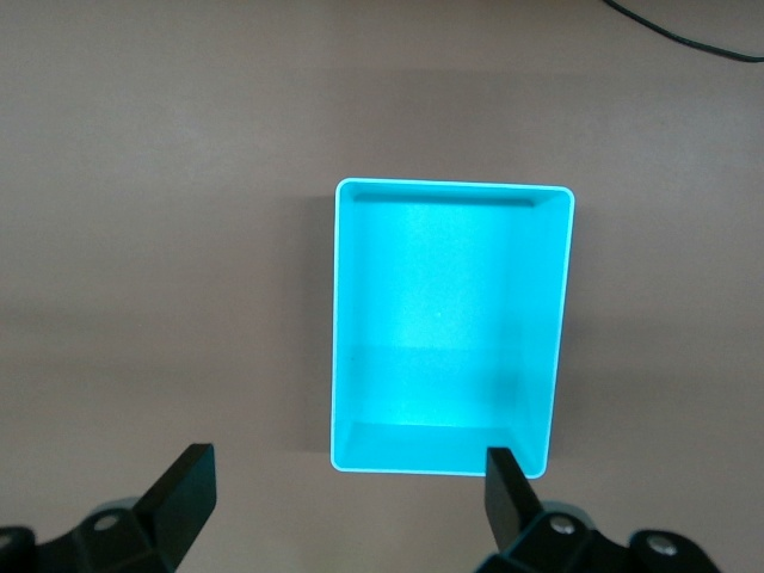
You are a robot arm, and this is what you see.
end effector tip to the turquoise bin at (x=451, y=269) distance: 422 millimetres
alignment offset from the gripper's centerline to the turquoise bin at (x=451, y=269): right by 97 millimetres and up by 36 millimetres
